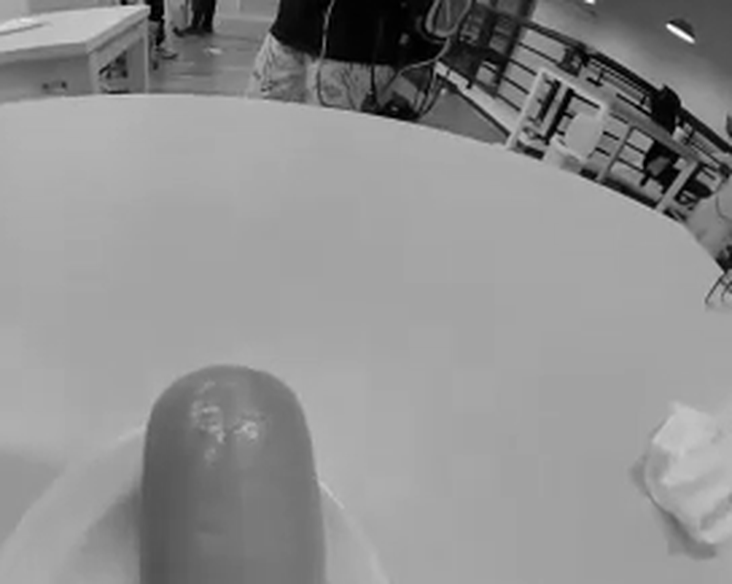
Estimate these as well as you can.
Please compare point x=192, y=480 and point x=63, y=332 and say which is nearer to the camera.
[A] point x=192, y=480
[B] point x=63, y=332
A
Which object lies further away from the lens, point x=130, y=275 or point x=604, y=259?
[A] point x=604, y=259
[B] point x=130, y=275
A
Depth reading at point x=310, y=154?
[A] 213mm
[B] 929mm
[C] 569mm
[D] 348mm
D
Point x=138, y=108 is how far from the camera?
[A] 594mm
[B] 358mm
B
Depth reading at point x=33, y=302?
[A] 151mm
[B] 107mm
A
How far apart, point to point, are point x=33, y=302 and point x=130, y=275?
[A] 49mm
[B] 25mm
A
